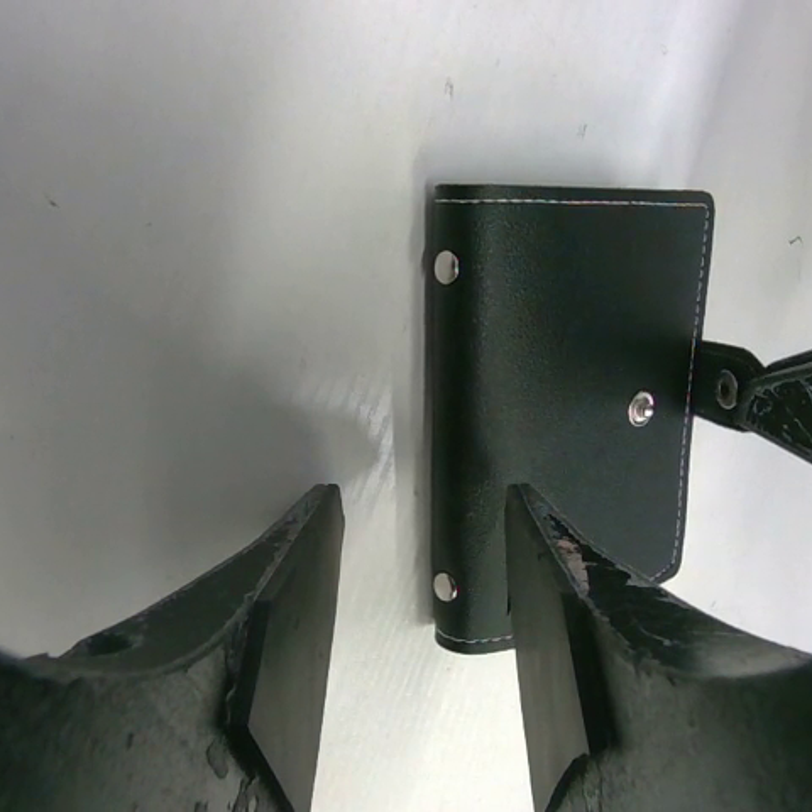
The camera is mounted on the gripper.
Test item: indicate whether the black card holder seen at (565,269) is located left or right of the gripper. right
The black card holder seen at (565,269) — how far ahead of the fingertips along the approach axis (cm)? 4.5 centimetres
